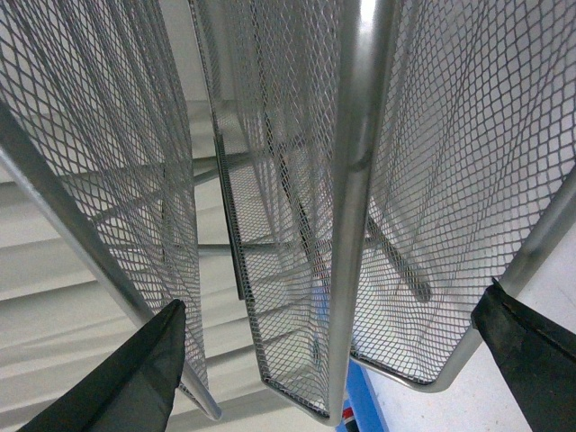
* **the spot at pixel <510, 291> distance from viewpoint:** 11 cm.
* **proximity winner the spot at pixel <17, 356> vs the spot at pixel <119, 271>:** The spot at pixel <119, 271>.
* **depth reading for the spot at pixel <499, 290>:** 9 cm.
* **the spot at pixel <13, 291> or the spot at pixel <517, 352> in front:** The spot at pixel <517, 352>.
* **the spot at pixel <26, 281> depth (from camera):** 48 cm.
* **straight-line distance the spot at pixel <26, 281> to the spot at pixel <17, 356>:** 18 cm.
